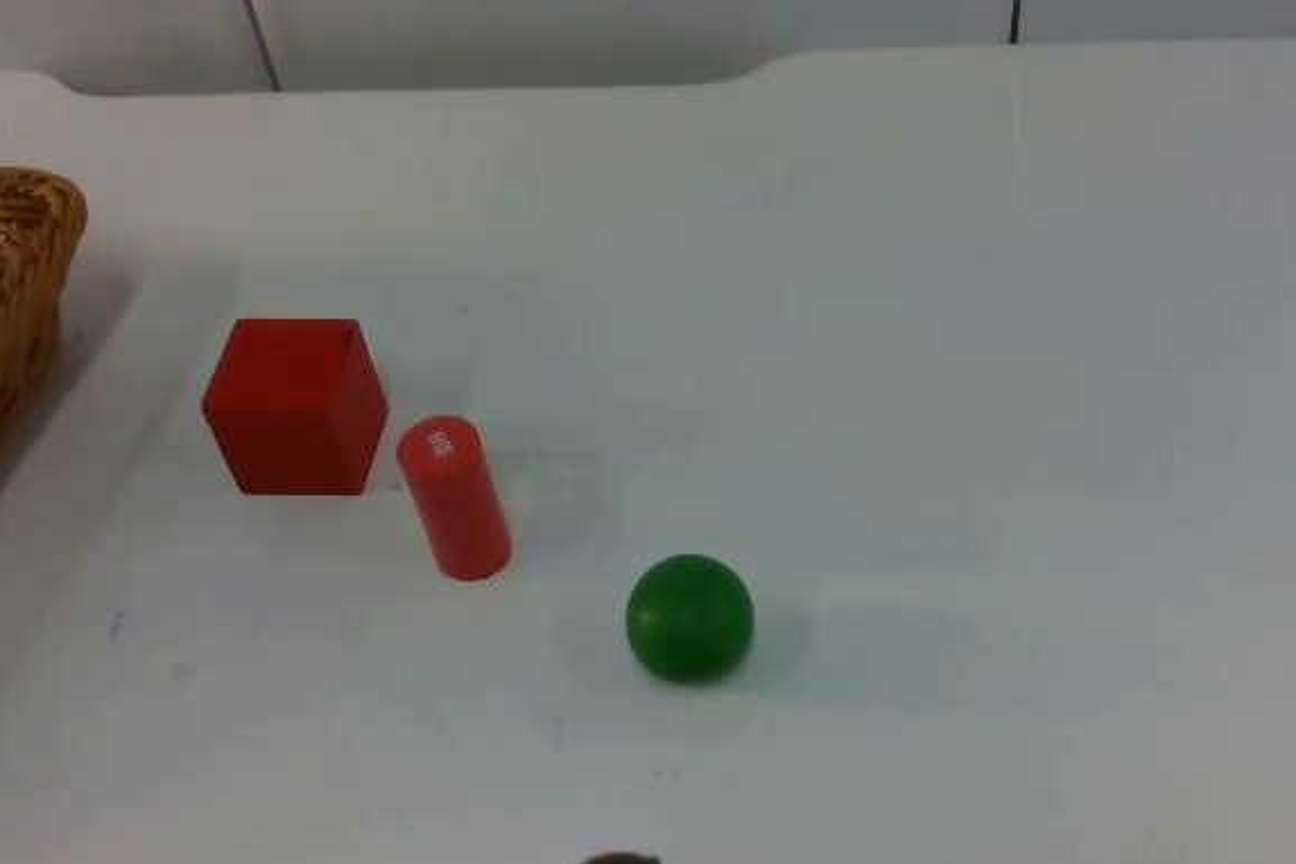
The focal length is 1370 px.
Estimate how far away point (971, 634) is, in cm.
48.2
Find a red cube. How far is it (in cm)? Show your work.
Position in the image: (297, 410)
Edges: (202, 407), (385, 407)
Apparent span = 385 - 202 = 183 px
Physical span ≈ 7.2 cm
Distance from the camera = focal length × physical span / apparent span = 1370 × 7.2 / 183 = 53.9 cm
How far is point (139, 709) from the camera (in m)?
0.483
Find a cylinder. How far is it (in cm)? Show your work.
Position in the image: (442, 451)
Edges: (419, 510), (492, 486)
Apparent span = √((492 - 419)² + (510 - 486)²) = 77 px
Physical span ≈ 2.7 cm
Distance from the camera = focal length × physical span / apparent span = 1370 × 2.7 / 77 = 48.0 cm
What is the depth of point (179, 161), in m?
0.700
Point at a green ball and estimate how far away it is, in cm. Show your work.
Position in the image: (688, 609)
Edges: (689, 555), (689, 681)
Apparent span = 681 - 555 = 126 px
Physical span ≈ 4.3 cm
Distance from the camera = focal length × physical span / apparent span = 1370 × 4.3 / 126 = 46.8 cm
